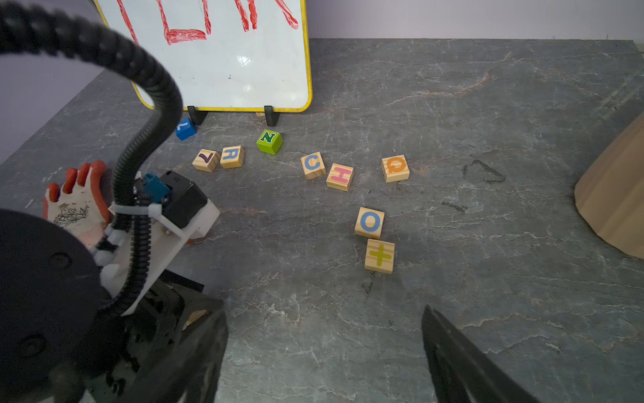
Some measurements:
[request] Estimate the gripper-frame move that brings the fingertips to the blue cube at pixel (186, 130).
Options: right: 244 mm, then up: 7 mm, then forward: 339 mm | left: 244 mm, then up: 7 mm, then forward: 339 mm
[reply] left: 244 mm, then up: 7 mm, then forward: 339 mm
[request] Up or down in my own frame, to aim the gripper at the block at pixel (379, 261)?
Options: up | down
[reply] down
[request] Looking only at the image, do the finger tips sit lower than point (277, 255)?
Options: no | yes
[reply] yes
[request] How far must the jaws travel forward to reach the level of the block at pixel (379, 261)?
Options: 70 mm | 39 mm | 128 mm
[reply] 128 mm
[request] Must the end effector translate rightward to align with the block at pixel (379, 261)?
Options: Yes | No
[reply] Yes
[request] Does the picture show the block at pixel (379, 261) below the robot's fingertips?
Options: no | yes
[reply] no
